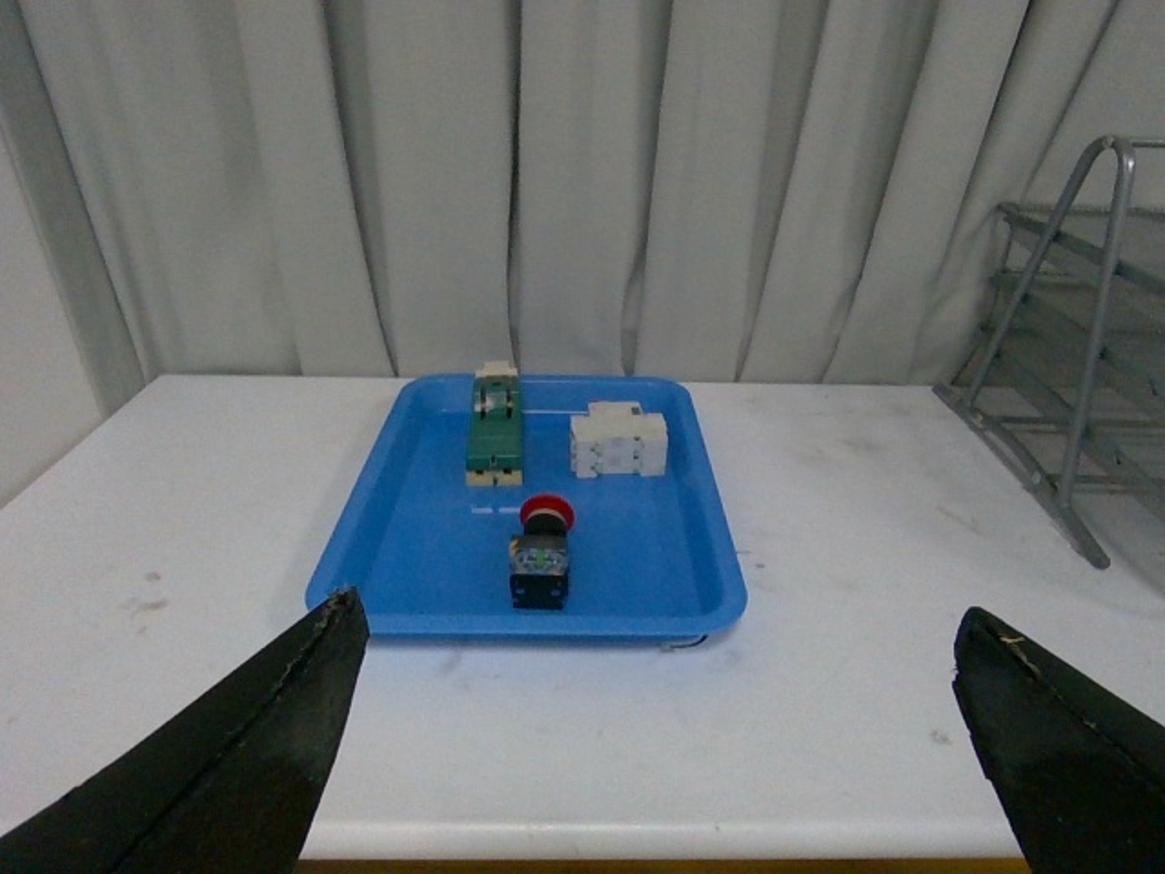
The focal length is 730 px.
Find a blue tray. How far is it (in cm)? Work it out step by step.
Location: (421, 567)
Edge pixels: (349, 500), (723, 510)
Apparent size = sqrt((723 - 349)^2 + (510 - 500)^2) = 374 px
Physical size ≈ 26.5 cm
Depth = focal length * physical size / apparent size = 730 * 26.5 / 374 = 51.7 cm
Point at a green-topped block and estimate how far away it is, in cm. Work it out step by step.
Location: (494, 425)
Edge pixels: (470, 424), (523, 424)
Apparent size = 523 - 470 = 53 px
Physical size ≈ 4.3 cm
Depth = focal length * physical size / apparent size = 730 * 4.3 / 53 = 59.2 cm
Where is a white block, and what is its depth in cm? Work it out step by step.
Location: (617, 443)
Edge pixels: (572, 439), (667, 439)
Apparent size = 667 - 572 = 95 px
Physical size ≈ 7.7 cm
Depth = focal length * physical size / apparent size = 730 * 7.7 / 95 = 59.2 cm
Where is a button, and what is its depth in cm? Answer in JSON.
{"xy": [543, 552], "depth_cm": 46.5}
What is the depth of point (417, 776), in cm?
36.3
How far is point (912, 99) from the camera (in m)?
0.574
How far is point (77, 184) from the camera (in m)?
0.609
